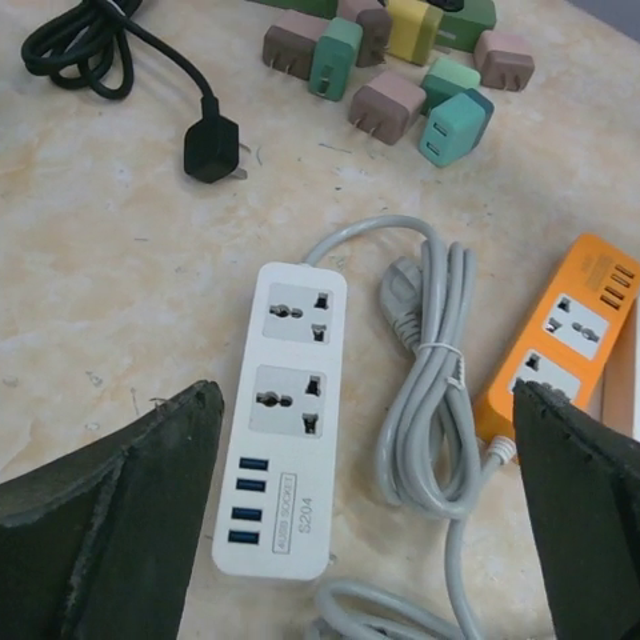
From the end effector fingertips to the white strip it is 5.0 in.
Aligning the TCP with the loose adapters requires a shift to the right.
Along where the gripper points, the separation between its tips and the loose adapters is 11.7 in.
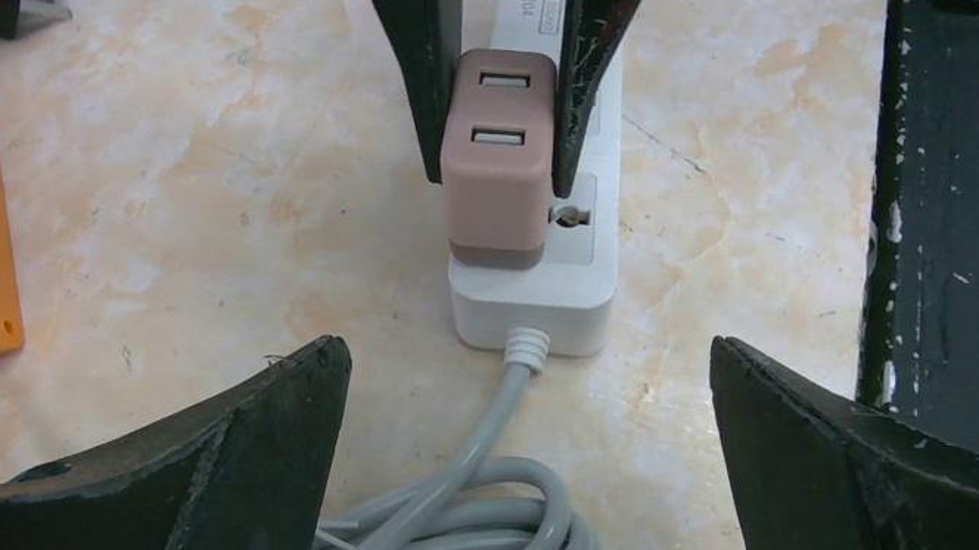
From the end effector fingertips to the white power strip it is 1.3 in.
Along where the gripper points, the separation between its tips and the pink two-port USB plug is 1.2 in.
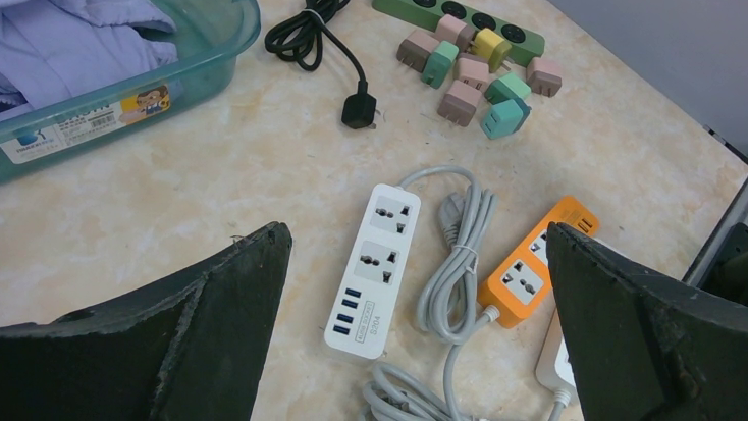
From the end effector fingertips to the printed sticker it is 13.5 in.
Along where the gripper points, the separation between its tips and the teal basin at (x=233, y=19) is 13.1 in.
